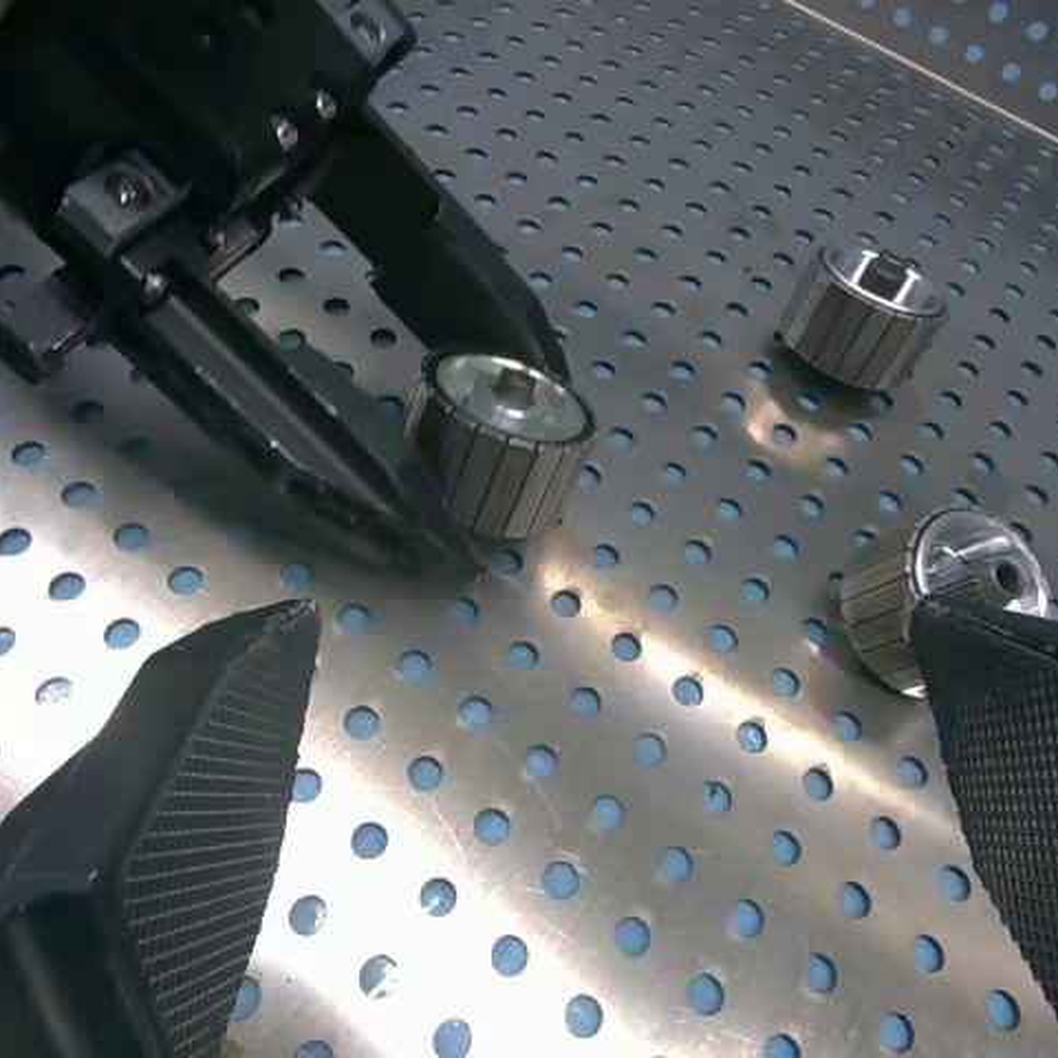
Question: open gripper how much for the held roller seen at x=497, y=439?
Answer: ~3.8 centimeters

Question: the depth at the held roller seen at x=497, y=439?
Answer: ~18.0 centimeters

